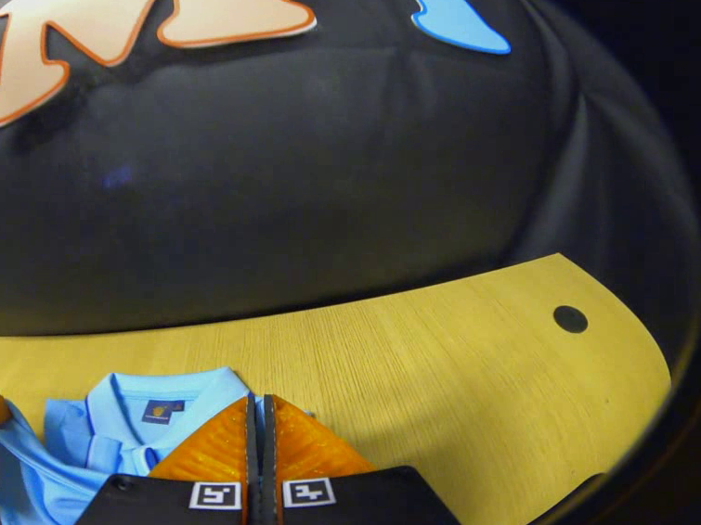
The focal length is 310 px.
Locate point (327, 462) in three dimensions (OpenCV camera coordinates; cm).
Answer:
(-0.1, 7.6, 8.0)

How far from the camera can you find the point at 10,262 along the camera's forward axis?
168mm

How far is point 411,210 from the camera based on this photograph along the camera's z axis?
0.312m

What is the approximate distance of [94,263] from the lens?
0.723 ft

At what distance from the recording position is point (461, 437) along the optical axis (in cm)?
18.1

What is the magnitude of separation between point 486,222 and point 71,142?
0.474m

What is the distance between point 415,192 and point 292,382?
0.241 m

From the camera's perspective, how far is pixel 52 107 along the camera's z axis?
12.5 cm

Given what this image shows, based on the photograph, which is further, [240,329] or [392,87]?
[240,329]

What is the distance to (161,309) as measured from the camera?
0.277 m

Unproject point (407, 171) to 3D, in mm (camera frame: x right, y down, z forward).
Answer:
(62, -102, 286)

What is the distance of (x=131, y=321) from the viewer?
27.3 centimetres

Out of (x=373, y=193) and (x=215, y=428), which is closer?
(x=215, y=428)

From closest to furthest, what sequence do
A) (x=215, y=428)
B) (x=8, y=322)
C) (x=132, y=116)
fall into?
1. (x=215, y=428)
2. (x=132, y=116)
3. (x=8, y=322)

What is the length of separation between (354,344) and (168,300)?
0.205 meters

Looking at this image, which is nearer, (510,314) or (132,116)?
(132,116)

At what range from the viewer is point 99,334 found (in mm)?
267

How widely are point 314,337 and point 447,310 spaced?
0.153 meters

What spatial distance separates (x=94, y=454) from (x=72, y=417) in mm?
60

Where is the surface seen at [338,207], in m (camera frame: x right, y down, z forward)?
(-0.010, -0.060, 0.283)

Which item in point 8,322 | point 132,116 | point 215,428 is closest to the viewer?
point 215,428

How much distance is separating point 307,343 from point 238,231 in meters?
0.142

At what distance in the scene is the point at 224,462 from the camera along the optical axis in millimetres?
71
